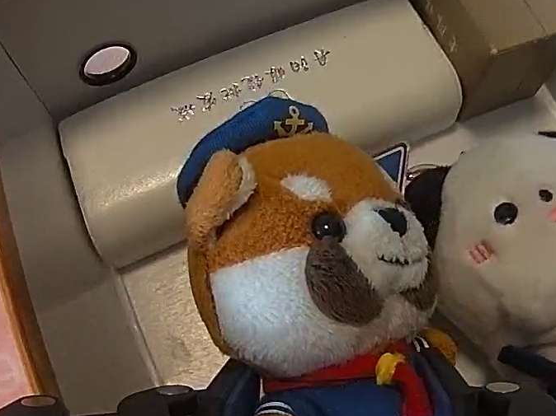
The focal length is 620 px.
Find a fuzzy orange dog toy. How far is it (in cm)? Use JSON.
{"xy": [321, 273], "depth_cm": 13.1}
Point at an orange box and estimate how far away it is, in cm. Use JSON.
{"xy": [11, 179], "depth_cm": 15.0}
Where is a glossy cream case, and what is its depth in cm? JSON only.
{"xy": [327, 82], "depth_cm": 23.9}
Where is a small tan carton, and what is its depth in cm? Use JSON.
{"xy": [498, 22], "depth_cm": 21.9}
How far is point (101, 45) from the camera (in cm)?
20.7
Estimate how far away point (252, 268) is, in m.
0.131
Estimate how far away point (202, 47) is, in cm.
23.7
